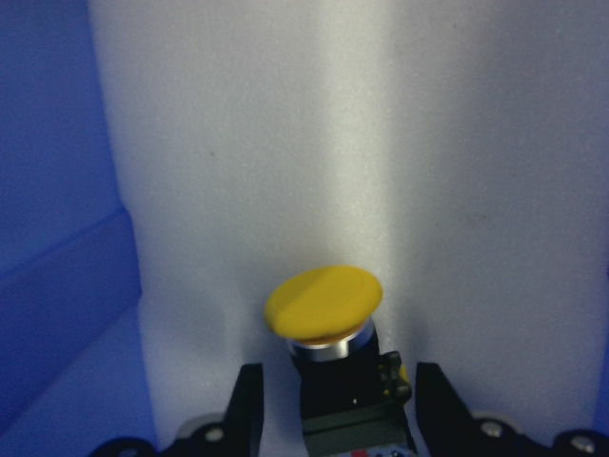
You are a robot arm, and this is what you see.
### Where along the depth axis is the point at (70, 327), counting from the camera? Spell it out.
Twelve centimetres.

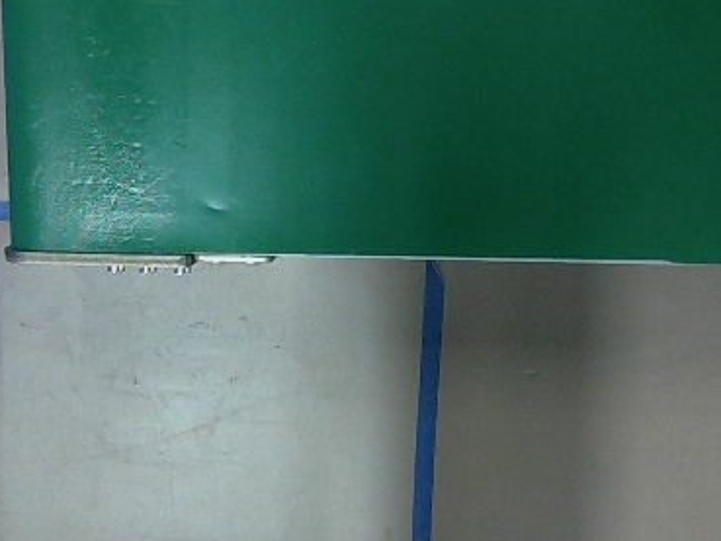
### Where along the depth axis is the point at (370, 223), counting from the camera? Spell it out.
Thirty-eight centimetres.

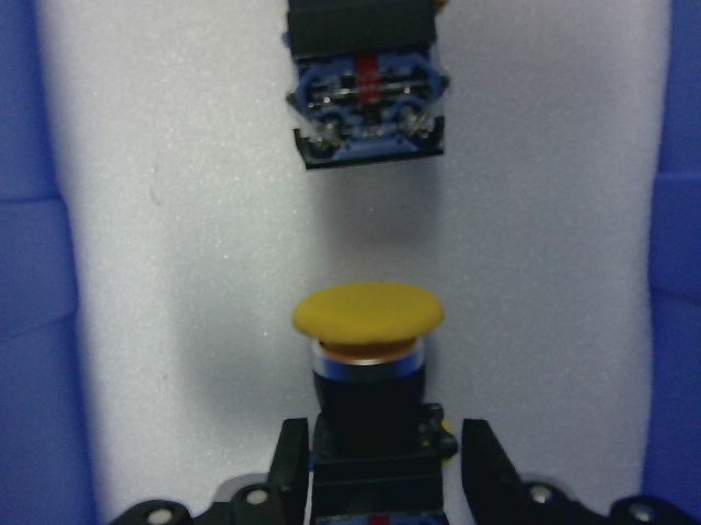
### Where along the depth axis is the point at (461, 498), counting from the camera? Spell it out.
Sixteen centimetres.

